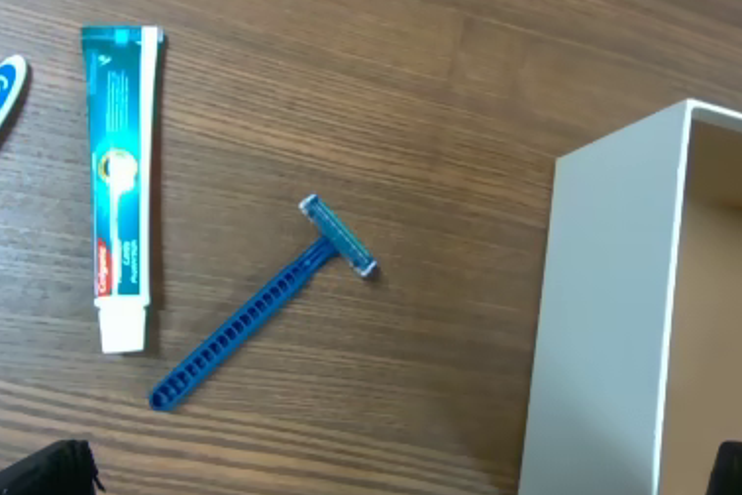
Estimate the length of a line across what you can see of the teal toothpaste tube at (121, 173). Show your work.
Physical span ≈ 14.3 cm
Opposite edges: (121, 26), (121, 352)
Span in the image = 352 - 26 = 326 px
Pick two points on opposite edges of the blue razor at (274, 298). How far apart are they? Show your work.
Physical span ≈ 11.0 cm
Opposite edges: (165, 409), (346, 227)
Span in the image = √((346 - 165)² + (409 - 227)²) = 257 px
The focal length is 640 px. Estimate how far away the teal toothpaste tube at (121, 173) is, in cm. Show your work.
Depth = focal length × physical span / span in the image = 640 × 14.3 / 326 = 28.1 cm
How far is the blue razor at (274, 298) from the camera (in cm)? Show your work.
Depth = focal length × physical span / span in the image = 640 × 11.0 / 257 = 27.4 cm
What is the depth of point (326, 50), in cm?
31.3
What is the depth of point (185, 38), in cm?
29.4
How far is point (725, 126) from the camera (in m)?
0.26
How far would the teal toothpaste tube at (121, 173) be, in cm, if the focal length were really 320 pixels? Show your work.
Depth = focal length × physical span / span in the image = 320 × 14.3 / 326 = 14.0 cm
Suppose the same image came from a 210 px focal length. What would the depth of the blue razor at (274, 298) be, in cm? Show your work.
Depth = focal length × physical span / span in the image = 210 × 11.0 / 257 = 9.0 cm
